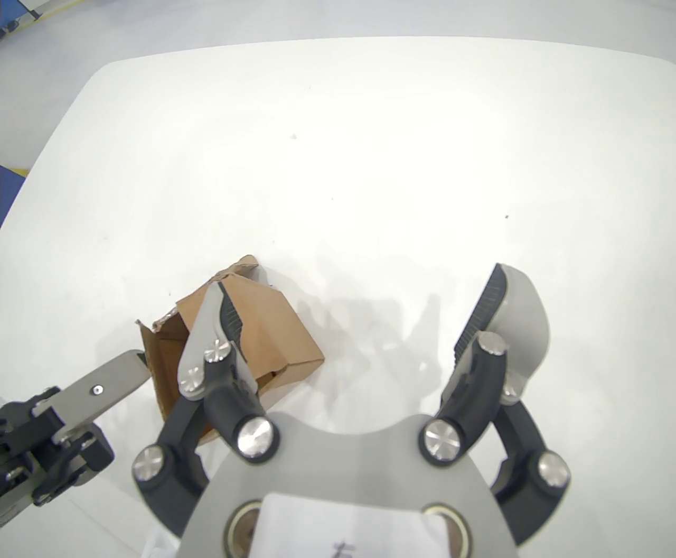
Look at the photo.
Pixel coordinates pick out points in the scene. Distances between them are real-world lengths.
As the crow flies, the spot at pixel (523, 421) to the spot at pixel (398, 136) is 280 mm.
The photo places the spot at pixel (523, 421) at a depth of 76 mm.
Measured from the camera, the closer of the spot at pixel (398, 136) and the spot at pixel (172, 131) is the spot at pixel (398, 136).
The depth offset of the spot at pixel (589, 404) relative to the spot at pixel (513, 465) is 109 mm.
The Euclidean distance from the spot at pixel (589, 404) to the spot at pixel (172, 131) measures 553 mm.
